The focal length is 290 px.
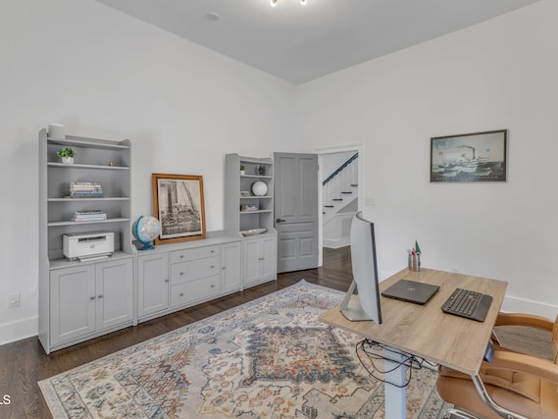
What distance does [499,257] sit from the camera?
342 centimetres

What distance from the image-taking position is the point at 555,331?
132 cm

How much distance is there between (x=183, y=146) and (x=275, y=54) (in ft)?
6.62

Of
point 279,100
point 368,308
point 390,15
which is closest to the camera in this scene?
point 368,308

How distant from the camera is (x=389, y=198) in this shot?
4.41 m

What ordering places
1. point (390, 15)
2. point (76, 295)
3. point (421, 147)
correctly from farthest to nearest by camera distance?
point (421, 147) > point (390, 15) > point (76, 295)

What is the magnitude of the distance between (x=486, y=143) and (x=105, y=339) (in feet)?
15.7

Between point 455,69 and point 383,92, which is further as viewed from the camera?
point 383,92

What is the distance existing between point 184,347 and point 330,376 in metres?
1.34

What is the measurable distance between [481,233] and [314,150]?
119 inches

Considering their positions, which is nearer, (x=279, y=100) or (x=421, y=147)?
(x=421, y=147)

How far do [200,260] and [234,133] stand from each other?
84.7 inches

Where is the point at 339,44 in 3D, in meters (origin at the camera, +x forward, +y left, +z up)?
(4.11, -0.88, 2.38)

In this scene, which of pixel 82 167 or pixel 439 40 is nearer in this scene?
pixel 82 167

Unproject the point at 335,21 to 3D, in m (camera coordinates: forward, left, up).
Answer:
(3.55, -0.71, 2.34)

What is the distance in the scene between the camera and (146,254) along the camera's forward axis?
3243 millimetres

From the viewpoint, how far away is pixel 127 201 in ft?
10.5

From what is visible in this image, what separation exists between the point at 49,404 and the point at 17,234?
171 cm

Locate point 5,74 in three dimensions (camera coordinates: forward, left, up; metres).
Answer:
(2.79, 2.52, 1.25)

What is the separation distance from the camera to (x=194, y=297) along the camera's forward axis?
3641mm

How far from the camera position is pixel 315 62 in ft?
15.4

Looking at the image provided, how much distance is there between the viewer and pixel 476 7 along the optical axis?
3200mm

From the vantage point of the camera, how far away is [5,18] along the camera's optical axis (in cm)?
278
